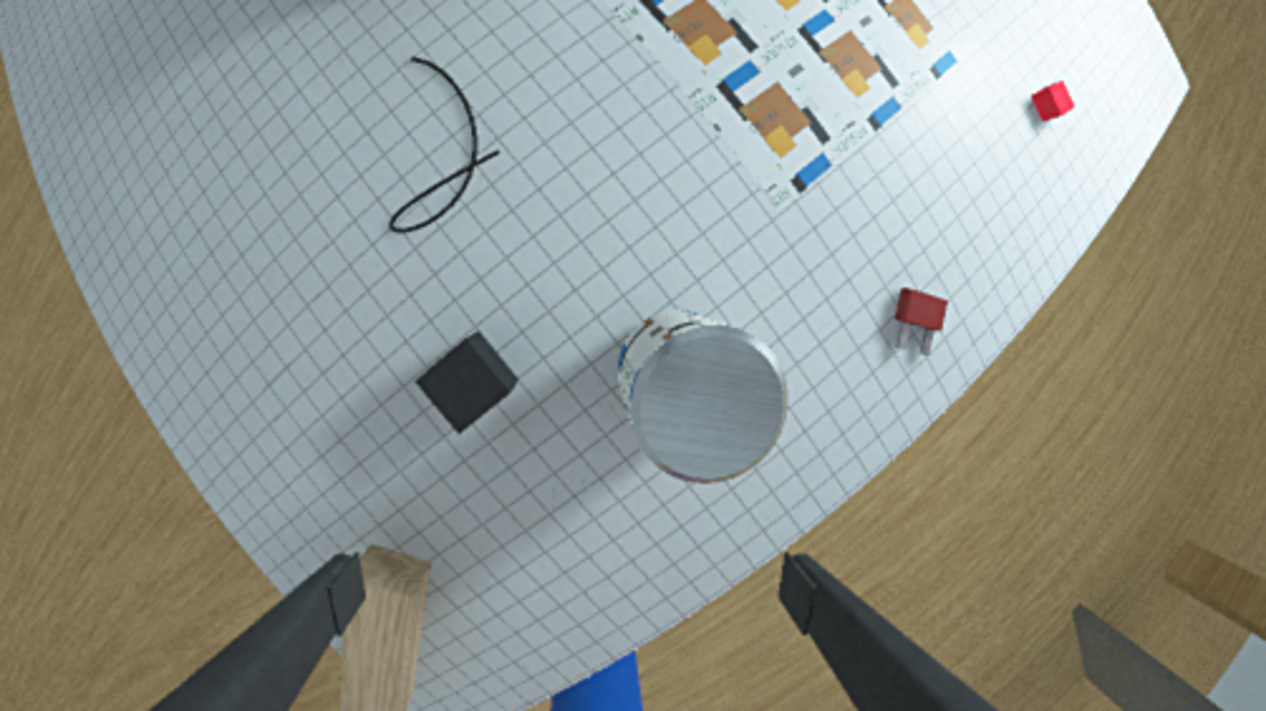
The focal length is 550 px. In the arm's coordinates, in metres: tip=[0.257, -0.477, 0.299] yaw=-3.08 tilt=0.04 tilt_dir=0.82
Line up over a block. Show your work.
Block: pixel (467, 381)
Going straight down, the gripper lands at: (581, 390)
Offset right in the image ≈ -0.064 m
Offset up in the image ≈ 0.012 m
Image right, in the arm's axes = (cos(yaw), sin(yaw)) = (cos(-3.08), sin(-3.08)) = (-0.998, -0.062)
Image up, in the arm's axes = (-sin(yaw), cos(yaw)) = (0.062, -0.998)
Move = offset right × image right + offset up × image up = -0.064 × (-0.998, -0.062) + 0.012 × (0.062, -0.998) = (0.065, -0.008) m
New position = tip + move = (0.257, -0.477) + (0.065, -0.008) = (0.322, -0.485) m
Length of the move = √(0.065² + (-0.008)²) = 0.065 m
Lined up before the move (within 0.02 m)? 0.065 ≥ 0.02, so no
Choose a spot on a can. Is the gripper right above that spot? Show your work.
Can: pixel (702, 397)
Going straight down, the gripper lands at: (581, 390)
Offset right in the image ≈ 0.054 m
Offset up in the image ≈ 0.020 m
Image right, in the arm's axes = (cos(yaw), sin(yaw)) = (cos(-3.08), sin(-3.08)) = (-0.998, -0.062)
Image up, in the arm's axes = (-sin(yaw), cos(yaw)) = (0.062, -0.998)
Move = offset right × image right + offset up × image up = 0.054 × (-0.998, -0.062) + 0.020 × (0.062, -0.998) = (-0.053, -0.023) m
New position = tip + move = (0.257, -0.477) + (-0.053, -0.023) = (0.204, -0.500) m
Length of the move = √((-0.053)² + (-0.023)²) = 0.058 m
Lined up (within 0.02 m)? 0.058 ≥ 0.02, so no
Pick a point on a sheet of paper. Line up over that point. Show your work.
Sheet of paper: pixel (747, 8)
Going straight down, the gripper lands at: (581, 390)
Offset right in the image ≈ 0.112 m
Offset up in the image ≈ 0.260 m
Image right, in the arm's axes = (cos(yaw), sin(yaw)) = (cos(-3.08), sin(-3.08)) = (-0.998, -0.062)
Image up, in the arm's axes = (-sin(yaw), cos(yaw)) = (0.062, -0.998)
Move = offset right × image right + offset up × image up = 0.112 × (-0.998, -0.062) + 0.260 × (0.062, -0.998) = (-0.096, -0.266) m
New position = tip + move = (0.257, -0.477) + (-0.096, -0.266) = (0.161, -0.743) m
Length of the move = √((-0.096)² + (-0.266)²) = 0.283 m
Lined up before the move (within 0.02 m)? 0.283 ≥ 0.02, so no
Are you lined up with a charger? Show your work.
Charger: pixel (919, 316)
Going straight down, the gripper lands at: (581, 390)
Offset right in the image ≈ 0.230 m
Offset up in the image ≈ 0.050 m
Image right, in the arm's axes = (cos(yaw), sin(yaw)) = (cos(-3.08), sin(-3.08)) = (-0.998, -0.062)
Image up, in the arm's axes = (-sin(yaw), cos(yaw)) = (0.062, -0.998)
Move = offset right × image right + offset up × image up = 0.230 × (-0.998, -0.062) + 0.050 × (0.062, -0.998) = (-0.226, -0.064) m
New position = tip + move = (0.257, -0.477) + (-0.226, -0.064) = (0.031, -0.541) m
Length of the move = √((-0.226)² + (-0.064)²) = 0.235 m
Lined up (within 0.02 m)? 0.235 ≥ 0.02, so no
